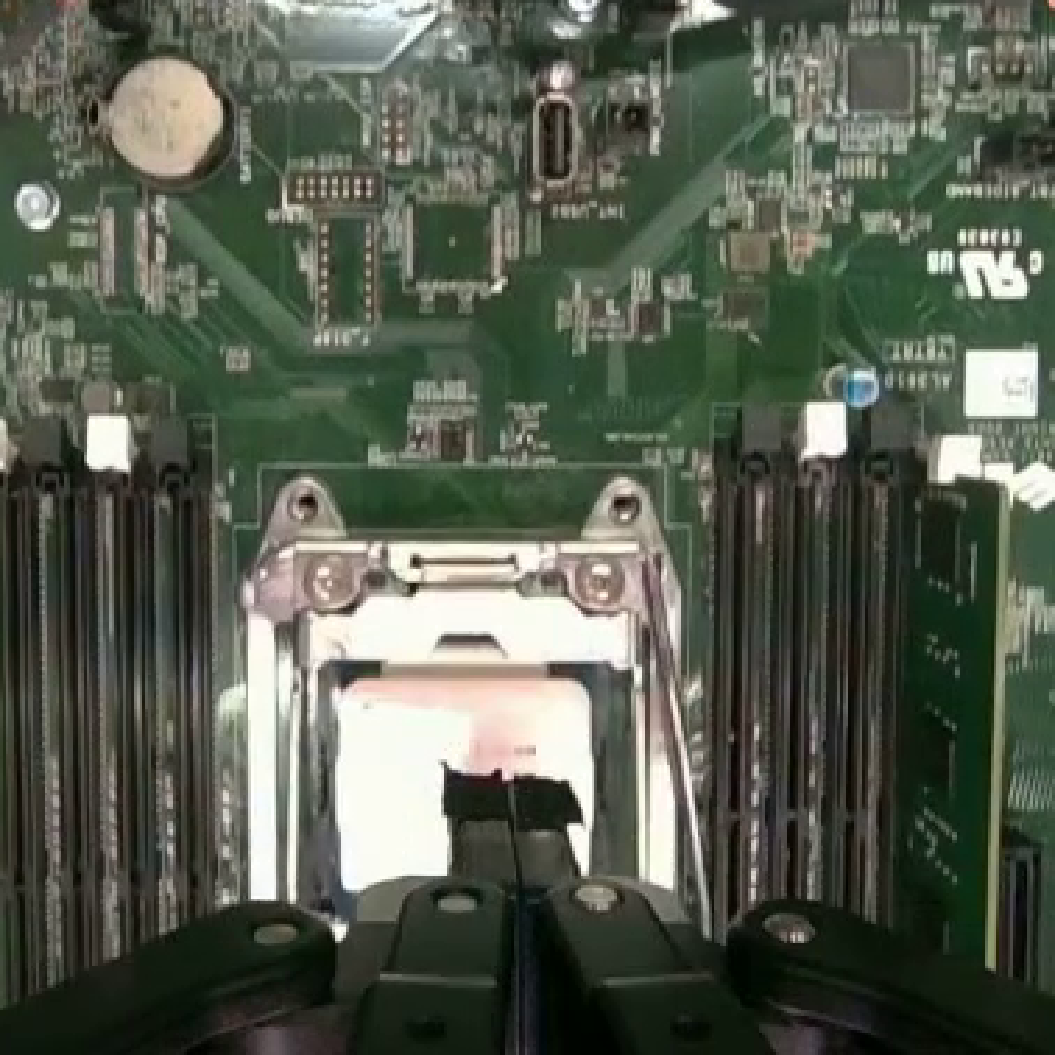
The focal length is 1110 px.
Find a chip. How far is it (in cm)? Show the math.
Position in the image: (877, 65)
Opposite edges: (880, 43), (880, 113)
Apparent size = 113 - 43 = 70 px
Actual size: about 1.2 cm
Distance = focal length * actual size / apparent size = 1110 * 1.2 / 70 = 19.0 cm
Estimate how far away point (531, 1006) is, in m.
0.112
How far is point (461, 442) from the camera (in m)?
0.195
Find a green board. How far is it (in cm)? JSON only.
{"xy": [406, 316], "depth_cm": 19.5}
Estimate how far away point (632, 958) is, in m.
0.098
